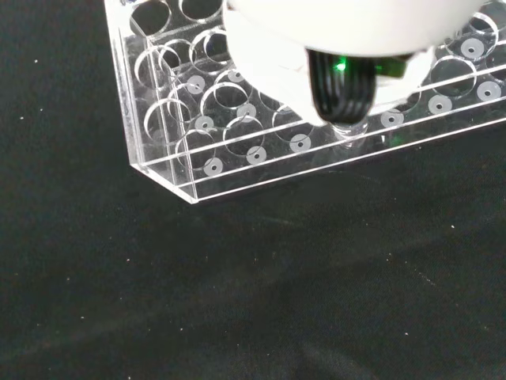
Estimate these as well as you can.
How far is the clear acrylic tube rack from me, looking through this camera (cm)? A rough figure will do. roughly 26 cm
